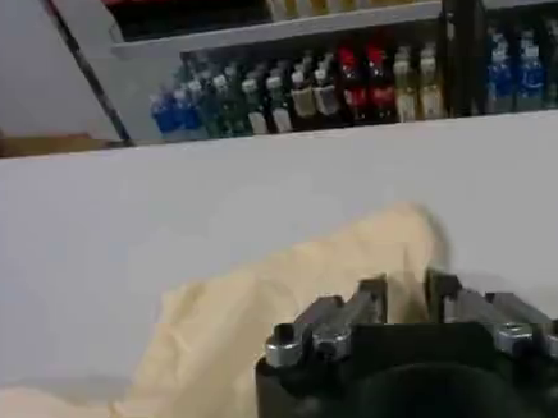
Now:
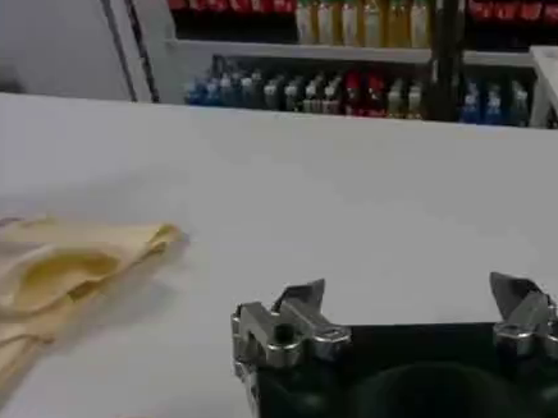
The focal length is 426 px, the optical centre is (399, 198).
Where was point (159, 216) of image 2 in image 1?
out of view
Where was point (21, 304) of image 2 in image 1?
out of view
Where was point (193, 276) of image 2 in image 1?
out of view
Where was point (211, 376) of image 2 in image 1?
out of view
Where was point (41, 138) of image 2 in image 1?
out of view
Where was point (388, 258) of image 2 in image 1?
out of view
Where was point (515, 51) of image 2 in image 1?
out of view
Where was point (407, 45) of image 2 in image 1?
out of view
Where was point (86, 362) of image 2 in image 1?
out of view
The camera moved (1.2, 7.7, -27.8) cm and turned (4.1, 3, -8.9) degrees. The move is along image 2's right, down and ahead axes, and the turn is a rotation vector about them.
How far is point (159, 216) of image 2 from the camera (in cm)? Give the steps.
Match in image 1: out of view, so can't triangulate
Depth by eye ≈ 42.7 cm
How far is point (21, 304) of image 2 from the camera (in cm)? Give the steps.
Match in image 1: out of view, so can't triangulate
Depth by eye ≈ 30.9 cm
